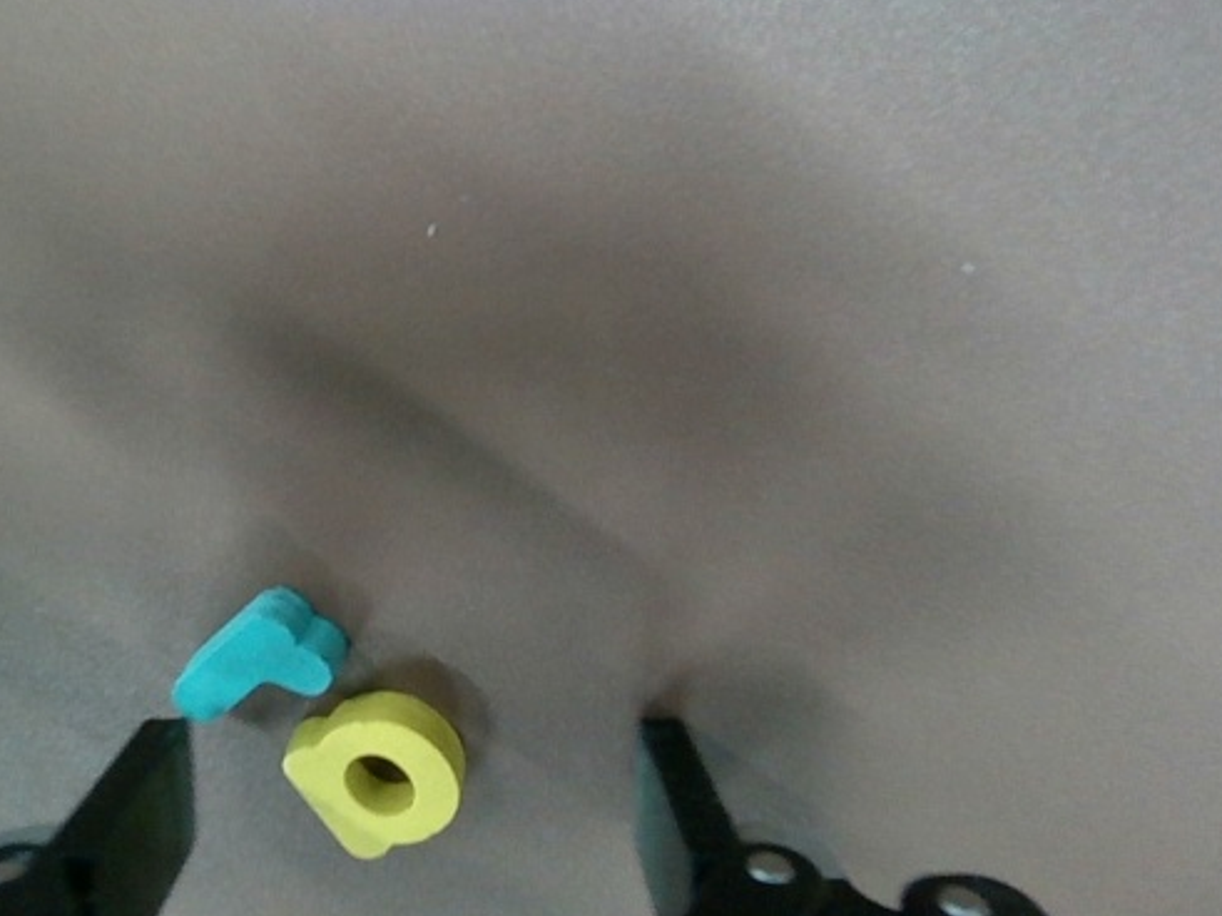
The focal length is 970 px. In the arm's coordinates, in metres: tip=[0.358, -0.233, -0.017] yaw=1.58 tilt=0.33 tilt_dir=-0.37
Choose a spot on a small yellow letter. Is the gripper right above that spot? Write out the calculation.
Small yellow letter: at (377, 767)
Where the gripper would land: (410, 756)
Offset right in the image ~ -0.004 m
Offset up in the image ~ 0.006 m
Image right, in the arm's axes = (cos(yaw), sin(yaw)) = (cos(1.58), sin(1.58)) = (-0.009, 1.000)
Image up, in the arm's axes = (-sin(yaw), cos(yaw)) = (-1.000, -0.009)
Move = offset right * image right + offset up * image up = -0.004 * (-0.009, 1.000) + 0.006 * (-1.000, -0.009) = (-0.006, -0.004) m
Goal = tip + move = (0.358, -0.233) + (-0.006, -0.004) = (0.352, -0.237) m
Length of the move = sqrt((-0.006)**2 + (-0.004)**2) = 0.007 m
Lined up (within 0.02 m)? 0.007 < 0.02, so yes
